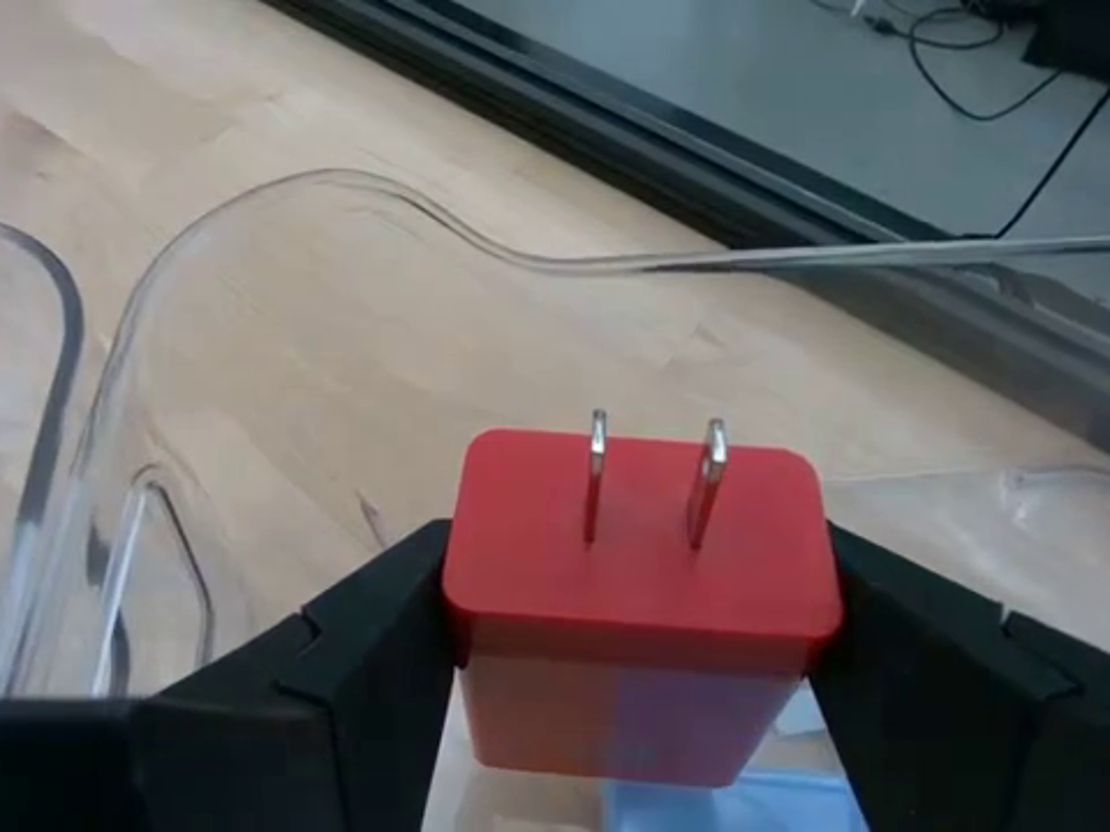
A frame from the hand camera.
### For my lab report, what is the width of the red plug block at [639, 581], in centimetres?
About 4.4 cm.

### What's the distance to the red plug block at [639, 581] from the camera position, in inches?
About 3.3 in.

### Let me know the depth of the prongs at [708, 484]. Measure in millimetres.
About 82 mm.

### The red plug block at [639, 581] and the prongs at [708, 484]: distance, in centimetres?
About 1.3 cm.

